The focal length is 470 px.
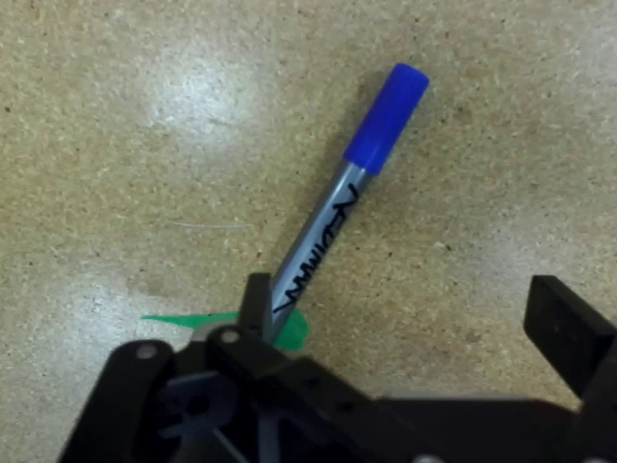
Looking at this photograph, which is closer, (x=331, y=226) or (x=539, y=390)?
(x=331, y=226)

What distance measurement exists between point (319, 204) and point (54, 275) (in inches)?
5.14

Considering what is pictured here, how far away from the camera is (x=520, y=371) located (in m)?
0.240

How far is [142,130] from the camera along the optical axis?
0.703ft

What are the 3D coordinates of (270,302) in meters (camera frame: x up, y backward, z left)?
(-0.021, -0.138, 0.011)

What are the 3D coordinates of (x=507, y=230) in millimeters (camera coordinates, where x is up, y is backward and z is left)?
(0, -226, -96)

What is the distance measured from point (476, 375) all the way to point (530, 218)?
8.4 cm

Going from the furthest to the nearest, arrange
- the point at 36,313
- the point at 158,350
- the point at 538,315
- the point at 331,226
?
the point at 36,313 > the point at 331,226 > the point at 538,315 > the point at 158,350

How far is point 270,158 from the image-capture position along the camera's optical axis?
0.218 metres

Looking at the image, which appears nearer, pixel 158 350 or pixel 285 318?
pixel 158 350

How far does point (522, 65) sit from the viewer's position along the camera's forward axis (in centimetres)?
21.3

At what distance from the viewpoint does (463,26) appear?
21.0cm

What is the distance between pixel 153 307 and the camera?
0.229 m

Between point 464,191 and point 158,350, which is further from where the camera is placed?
point 464,191

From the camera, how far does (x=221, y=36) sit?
0.683 ft

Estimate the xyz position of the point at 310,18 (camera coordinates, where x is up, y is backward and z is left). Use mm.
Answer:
(93, -208, -1)

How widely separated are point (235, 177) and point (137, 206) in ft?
0.156

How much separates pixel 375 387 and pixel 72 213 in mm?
169

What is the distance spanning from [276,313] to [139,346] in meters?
0.109

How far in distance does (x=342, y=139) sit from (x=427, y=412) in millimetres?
148

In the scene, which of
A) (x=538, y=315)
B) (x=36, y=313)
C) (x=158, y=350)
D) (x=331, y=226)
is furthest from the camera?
(x=36, y=313)

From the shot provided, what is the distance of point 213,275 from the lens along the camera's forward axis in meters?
0.227

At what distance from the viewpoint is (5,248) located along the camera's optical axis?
8.74 inches
